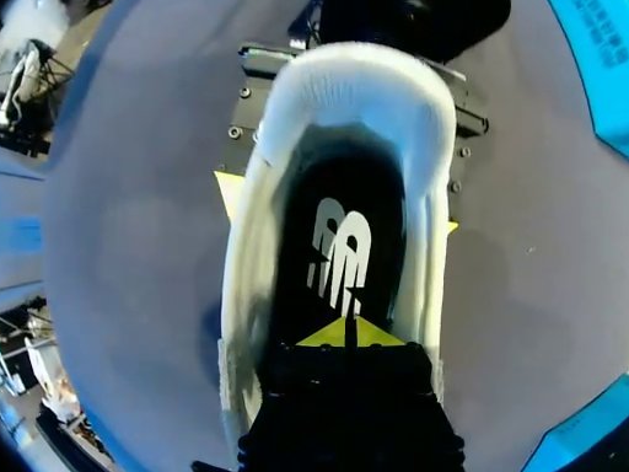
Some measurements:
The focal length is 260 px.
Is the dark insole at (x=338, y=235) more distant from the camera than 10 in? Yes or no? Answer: no
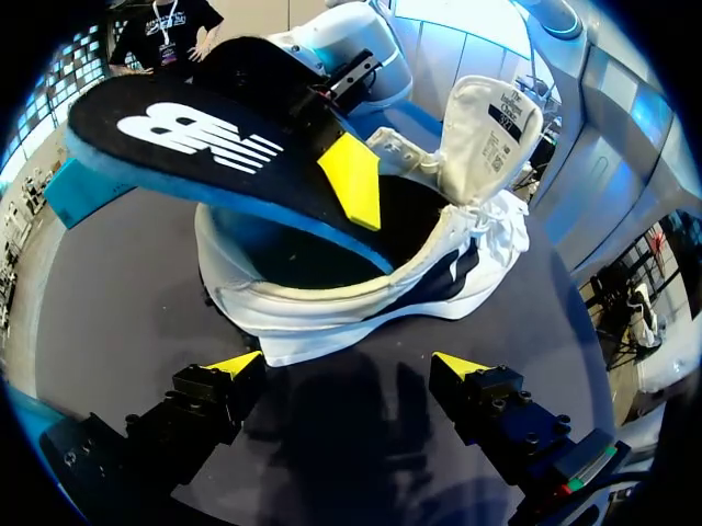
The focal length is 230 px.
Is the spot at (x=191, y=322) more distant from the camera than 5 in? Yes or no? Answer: yes
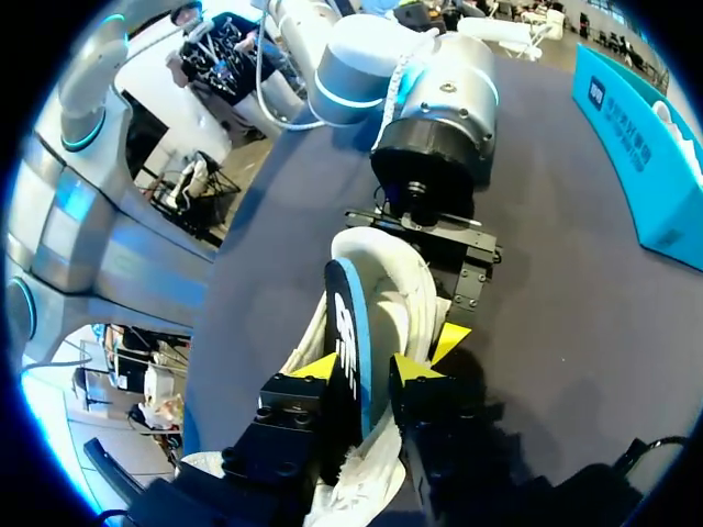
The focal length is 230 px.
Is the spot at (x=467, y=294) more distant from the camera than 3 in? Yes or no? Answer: yes
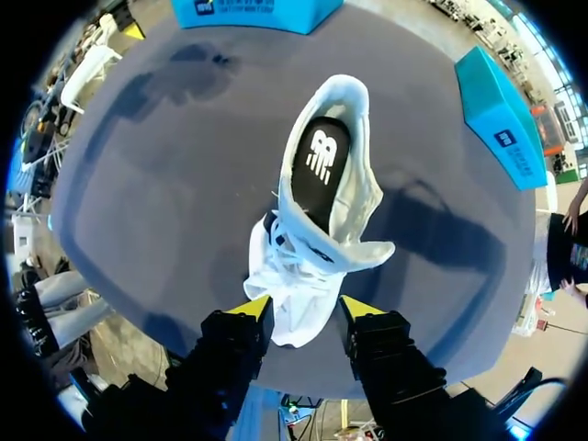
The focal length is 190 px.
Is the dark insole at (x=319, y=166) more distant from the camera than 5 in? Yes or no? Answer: yes
